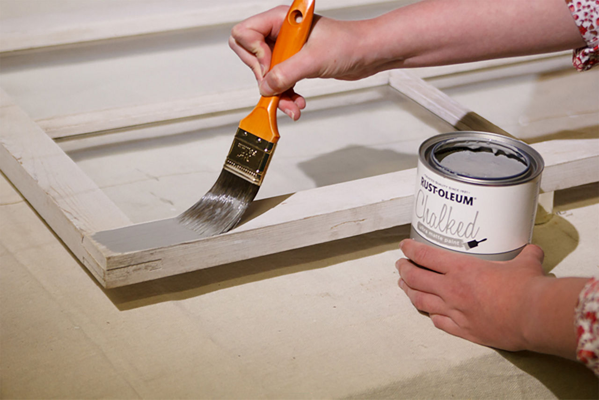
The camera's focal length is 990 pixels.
[request] Would you mind estimating how wide the metal paint can at column 477, row 194 is?
[reply] around 10.1 centimetres
[request] What is the longest dimension of the brush bristles?
[reply] around 6.5 centimetres
[request] What's the 3D distance the metal paint can at column 477, row 194 to the brush bristles at column 220, row 205?
[reply] around 22.4 centimetres
